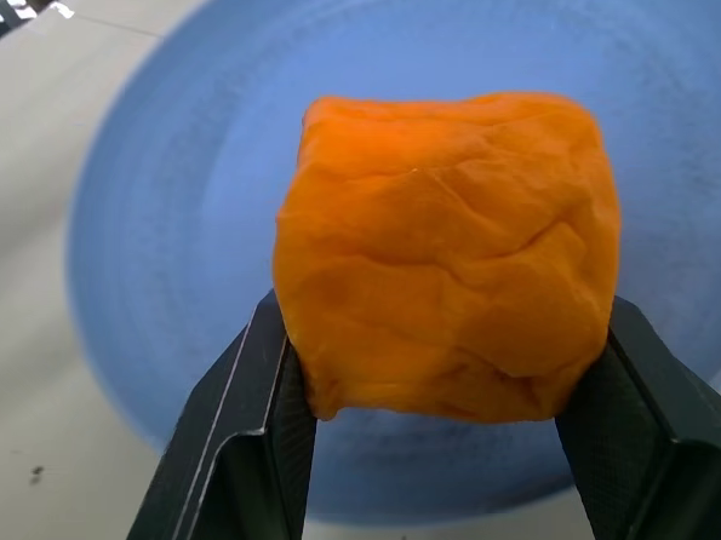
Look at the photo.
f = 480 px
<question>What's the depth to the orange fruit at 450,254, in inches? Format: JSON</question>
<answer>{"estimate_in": 2.6}</answer>
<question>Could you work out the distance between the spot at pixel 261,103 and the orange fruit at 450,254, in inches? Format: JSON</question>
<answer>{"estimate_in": 6.2}</answer>
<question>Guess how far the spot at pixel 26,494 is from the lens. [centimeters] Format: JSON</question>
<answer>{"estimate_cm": 14.7}</answer>
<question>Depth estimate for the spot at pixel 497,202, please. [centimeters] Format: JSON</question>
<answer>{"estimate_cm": 6.6}</answer>
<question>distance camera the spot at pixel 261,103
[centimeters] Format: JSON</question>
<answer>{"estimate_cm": 19.8}</answer>
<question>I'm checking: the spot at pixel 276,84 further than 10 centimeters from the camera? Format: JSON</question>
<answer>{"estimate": true}</answer>
